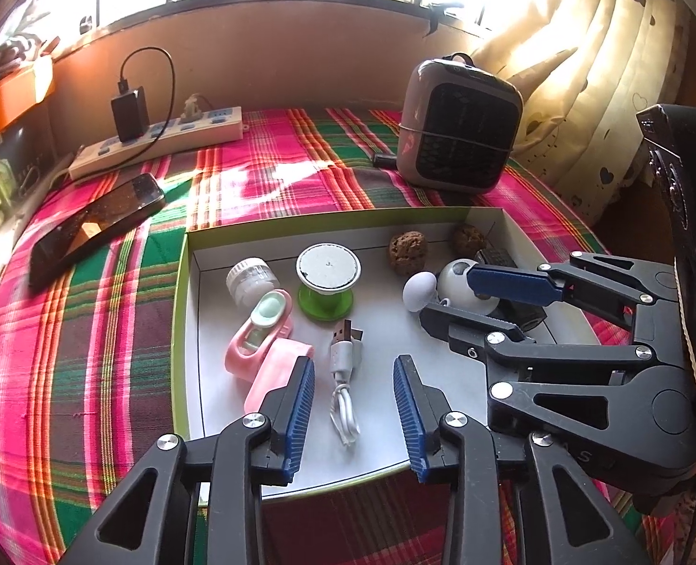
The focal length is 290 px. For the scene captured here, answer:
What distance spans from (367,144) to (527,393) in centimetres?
33.9

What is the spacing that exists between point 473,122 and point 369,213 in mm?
145

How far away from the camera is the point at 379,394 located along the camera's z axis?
0.144 meters

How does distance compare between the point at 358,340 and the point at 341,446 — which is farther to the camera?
the point at 358,340

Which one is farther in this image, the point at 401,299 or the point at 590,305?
the point at 401,299

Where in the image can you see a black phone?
[96,225]

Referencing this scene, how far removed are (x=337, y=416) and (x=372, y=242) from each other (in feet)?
0.394

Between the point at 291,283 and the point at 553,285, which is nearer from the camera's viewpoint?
the point at 553,285

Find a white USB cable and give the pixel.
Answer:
(343,385)

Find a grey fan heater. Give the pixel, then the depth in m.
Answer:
(460,126), 0.222 m

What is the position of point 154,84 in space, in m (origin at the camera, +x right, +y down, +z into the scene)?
(-0.318, -0.325, 0.318)

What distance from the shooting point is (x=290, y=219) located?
0.172 m

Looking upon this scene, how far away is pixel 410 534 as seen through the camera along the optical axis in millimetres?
98

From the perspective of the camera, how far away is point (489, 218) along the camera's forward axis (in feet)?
0.725

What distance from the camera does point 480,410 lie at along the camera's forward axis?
5.60 inches

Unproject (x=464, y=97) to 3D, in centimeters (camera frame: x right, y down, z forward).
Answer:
(10.0, -16.2, 20.3)

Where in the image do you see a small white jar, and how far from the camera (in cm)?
(251,280), 15.0 cm

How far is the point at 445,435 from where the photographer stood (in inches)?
2.85

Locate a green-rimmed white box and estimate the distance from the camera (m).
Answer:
(182, 299), 0.132 m

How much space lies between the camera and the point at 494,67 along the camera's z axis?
0.378 meters

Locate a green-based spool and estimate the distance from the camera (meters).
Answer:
[328, 280], 0.147 meters

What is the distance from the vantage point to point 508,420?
73mm

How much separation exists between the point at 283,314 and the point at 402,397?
0.241 ft
